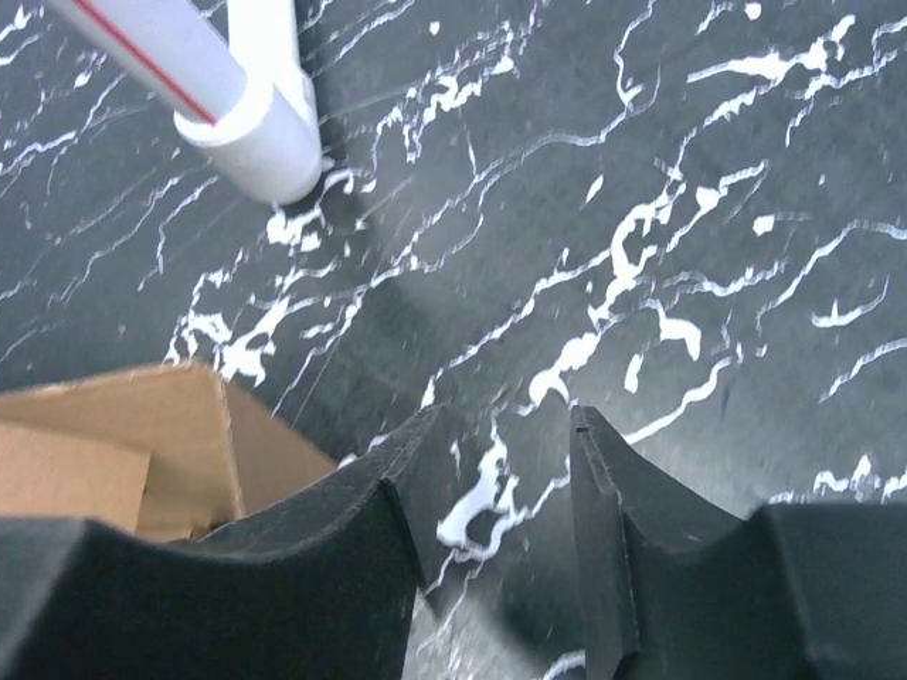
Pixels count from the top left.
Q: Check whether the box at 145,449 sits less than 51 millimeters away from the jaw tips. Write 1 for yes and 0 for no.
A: 0
